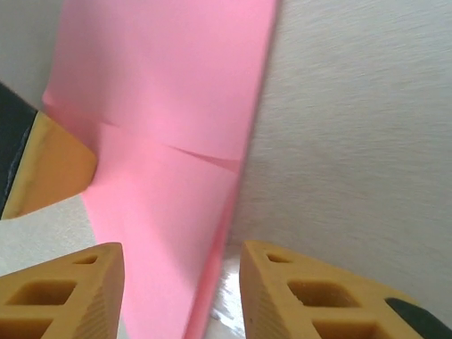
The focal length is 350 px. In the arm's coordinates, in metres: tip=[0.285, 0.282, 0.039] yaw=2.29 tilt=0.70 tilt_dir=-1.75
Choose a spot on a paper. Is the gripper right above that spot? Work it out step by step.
Paper: at (168, 12)
Spot straight below the gripper: (221, 236)
Gap right in the image ≈ -0.021 m
Gap up in the image ≈ 0.079 m
Image right, in the arm's axes = (cos(yaw), sin(yaw)) = (cos(2.29), sin(2.29)) = (-0.659, 0.752)
Image up, in the arm's axes = (-sin(yaw), cos(yaw)) = (-0.752, -0.659)
Move = gap right · image right + gap up · image up = -0.021 · (-0.659, 0.752) + 0.079 · (-0.752, -0.659) = (-0.046, -0.068) m
Goal = tip + move = (0.285, 0.282) + (-0.046, -0.068) = (0.239, 0.214) m
Distance to move = √((-0.046)² + (-0.068)²) = 0.082 m
Lined up (within 0.02 m)? 0.082 ≥ 0.02, so no
